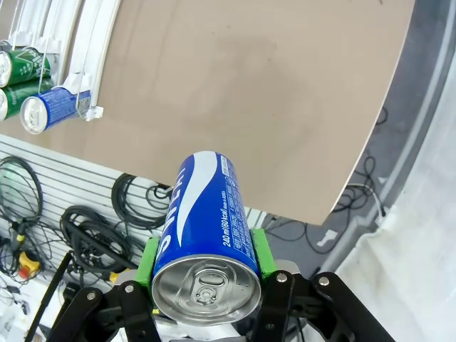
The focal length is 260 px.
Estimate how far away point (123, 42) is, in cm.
35.9
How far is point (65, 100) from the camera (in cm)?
30.9
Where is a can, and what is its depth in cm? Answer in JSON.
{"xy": [204, 279], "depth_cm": 10.5}
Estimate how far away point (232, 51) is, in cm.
37.4
